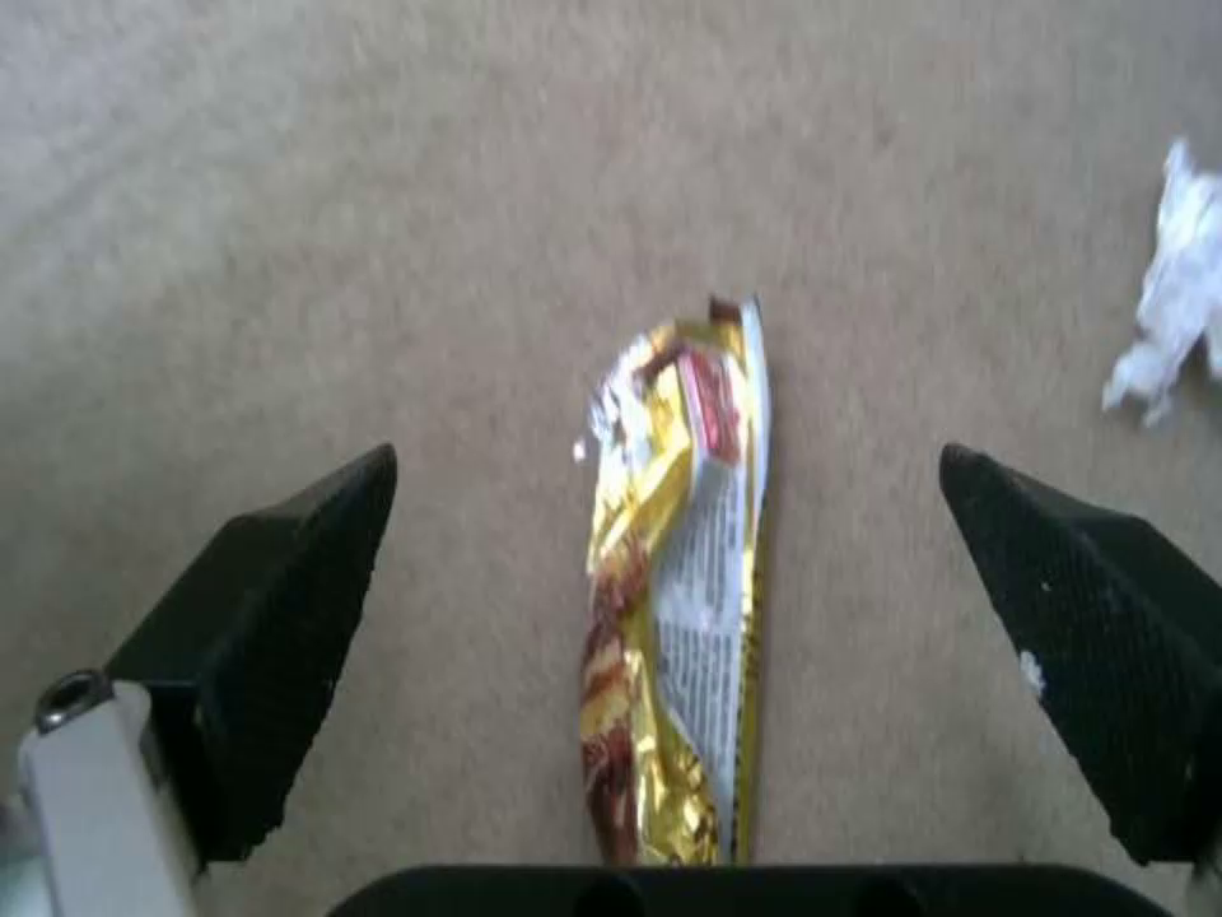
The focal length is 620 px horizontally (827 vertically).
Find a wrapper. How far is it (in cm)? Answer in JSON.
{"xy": [676, 575], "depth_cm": 20.1}
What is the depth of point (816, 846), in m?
0.186
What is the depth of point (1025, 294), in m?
0.240
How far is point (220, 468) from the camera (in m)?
0.235
